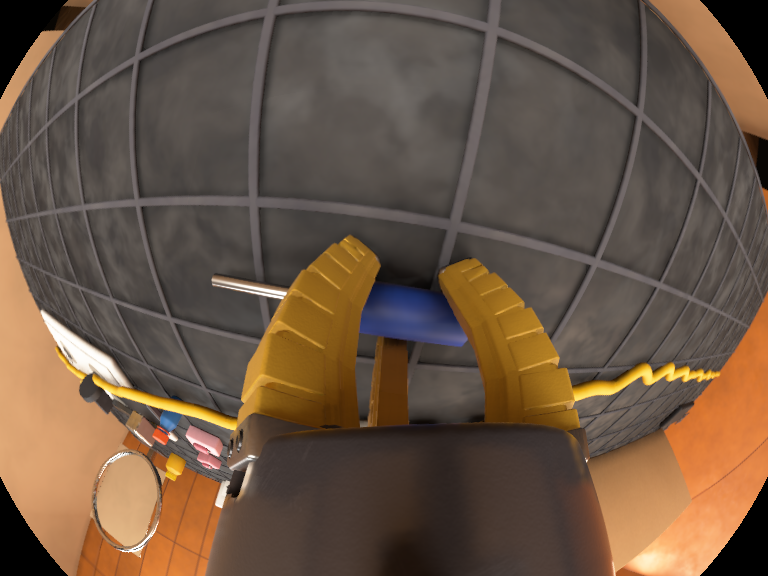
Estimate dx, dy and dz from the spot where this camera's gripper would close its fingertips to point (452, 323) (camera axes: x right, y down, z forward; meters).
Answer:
(0.023, 0.014, -0.014)

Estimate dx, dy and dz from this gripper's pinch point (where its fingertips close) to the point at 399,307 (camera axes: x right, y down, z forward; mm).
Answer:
(-3, 6, -15)

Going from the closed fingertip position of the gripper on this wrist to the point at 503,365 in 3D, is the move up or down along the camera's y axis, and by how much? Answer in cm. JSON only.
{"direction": "down", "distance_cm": 2.0}

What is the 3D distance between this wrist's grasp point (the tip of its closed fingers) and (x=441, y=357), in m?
0.065

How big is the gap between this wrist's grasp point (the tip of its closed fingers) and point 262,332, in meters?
0.104

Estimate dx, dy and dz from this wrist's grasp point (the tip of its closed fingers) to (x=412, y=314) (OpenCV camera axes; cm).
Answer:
(0.3, 0.9, -1.5)

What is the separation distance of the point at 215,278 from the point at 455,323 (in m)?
0.131

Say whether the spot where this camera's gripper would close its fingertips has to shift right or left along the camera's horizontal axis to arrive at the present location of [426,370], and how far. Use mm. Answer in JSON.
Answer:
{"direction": "right", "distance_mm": 21}

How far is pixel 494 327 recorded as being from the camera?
0.082m

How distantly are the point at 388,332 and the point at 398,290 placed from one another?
21 mm

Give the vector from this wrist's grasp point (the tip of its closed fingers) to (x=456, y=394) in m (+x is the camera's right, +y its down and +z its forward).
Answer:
(0.050, 0.085, 0.061)

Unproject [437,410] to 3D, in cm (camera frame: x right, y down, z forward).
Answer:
(4.8, 11.0, 21.0)

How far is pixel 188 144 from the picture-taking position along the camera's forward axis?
9.7 cm

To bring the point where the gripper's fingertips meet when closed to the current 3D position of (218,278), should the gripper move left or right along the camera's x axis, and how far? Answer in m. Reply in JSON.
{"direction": "left", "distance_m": 0.102}

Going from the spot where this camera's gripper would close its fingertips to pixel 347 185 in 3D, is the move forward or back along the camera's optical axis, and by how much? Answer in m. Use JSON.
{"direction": "back", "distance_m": 0.023}

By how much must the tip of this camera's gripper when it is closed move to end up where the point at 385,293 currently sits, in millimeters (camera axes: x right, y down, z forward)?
(-9, 0, -13)

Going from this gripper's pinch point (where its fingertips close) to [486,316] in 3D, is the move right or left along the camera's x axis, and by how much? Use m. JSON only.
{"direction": "right", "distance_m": 0.027}

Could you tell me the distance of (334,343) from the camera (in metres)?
0.065

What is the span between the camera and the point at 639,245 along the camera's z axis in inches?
4.55
